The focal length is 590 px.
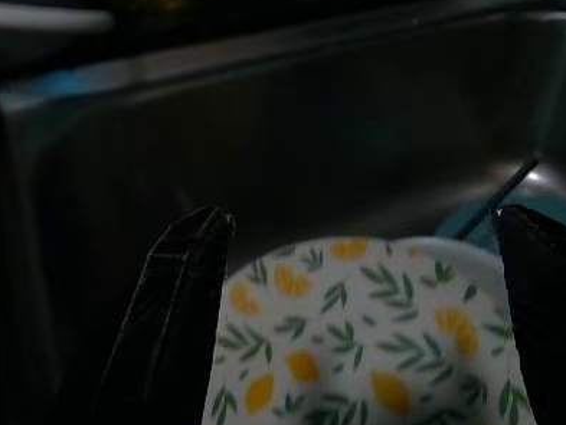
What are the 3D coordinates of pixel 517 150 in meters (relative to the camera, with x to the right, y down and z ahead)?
(0.226, -0.059, 0.545)

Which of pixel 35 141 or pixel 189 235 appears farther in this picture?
pixel 35 141

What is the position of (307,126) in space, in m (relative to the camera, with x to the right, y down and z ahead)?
(0.020, -0.069, 0.460)

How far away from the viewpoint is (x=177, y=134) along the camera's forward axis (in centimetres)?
41.3

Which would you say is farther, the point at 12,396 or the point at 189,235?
the point at 12,396

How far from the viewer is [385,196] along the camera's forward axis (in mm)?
529

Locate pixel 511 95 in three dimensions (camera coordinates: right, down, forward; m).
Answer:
(0.209, -0.107, 0.515)

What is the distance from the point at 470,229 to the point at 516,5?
0.678 feet

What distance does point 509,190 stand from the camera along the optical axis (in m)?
0.553

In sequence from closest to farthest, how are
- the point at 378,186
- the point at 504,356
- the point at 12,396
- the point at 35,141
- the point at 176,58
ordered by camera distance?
the point at 12,396, the point at 504,356, the point at 35,141, the point at 176,58, the point at 378,186

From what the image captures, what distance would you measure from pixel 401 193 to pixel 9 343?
0.387m

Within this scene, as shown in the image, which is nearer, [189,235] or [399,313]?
[189,235]

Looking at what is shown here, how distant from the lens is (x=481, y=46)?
0.484 meters

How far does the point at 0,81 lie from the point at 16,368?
225 millimetres

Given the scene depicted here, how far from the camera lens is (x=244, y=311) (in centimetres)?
30.2

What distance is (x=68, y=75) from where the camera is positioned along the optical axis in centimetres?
38.4

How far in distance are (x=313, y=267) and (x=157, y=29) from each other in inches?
8.55

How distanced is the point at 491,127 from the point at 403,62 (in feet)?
0.410

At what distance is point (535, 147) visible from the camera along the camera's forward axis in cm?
53.9

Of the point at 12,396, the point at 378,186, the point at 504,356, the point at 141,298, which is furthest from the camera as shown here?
the point at 378,186

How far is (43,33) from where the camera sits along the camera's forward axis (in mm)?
349

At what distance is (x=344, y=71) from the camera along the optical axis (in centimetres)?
45.1

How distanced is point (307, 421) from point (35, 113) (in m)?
0.246
